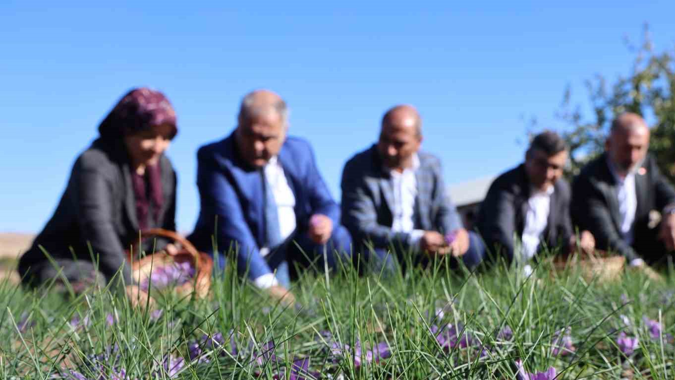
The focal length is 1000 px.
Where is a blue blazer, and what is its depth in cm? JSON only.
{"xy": [247, 200], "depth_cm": 441.4}
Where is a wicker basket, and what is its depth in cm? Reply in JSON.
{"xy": [179, 257], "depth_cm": 386.8}
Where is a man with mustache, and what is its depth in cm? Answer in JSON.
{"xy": [266, 199], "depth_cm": 443.9}
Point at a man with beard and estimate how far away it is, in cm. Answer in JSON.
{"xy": [402, 202], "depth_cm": 478.4}
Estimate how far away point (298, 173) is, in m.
4.56
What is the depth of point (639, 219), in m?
5.33
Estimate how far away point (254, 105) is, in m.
4.23
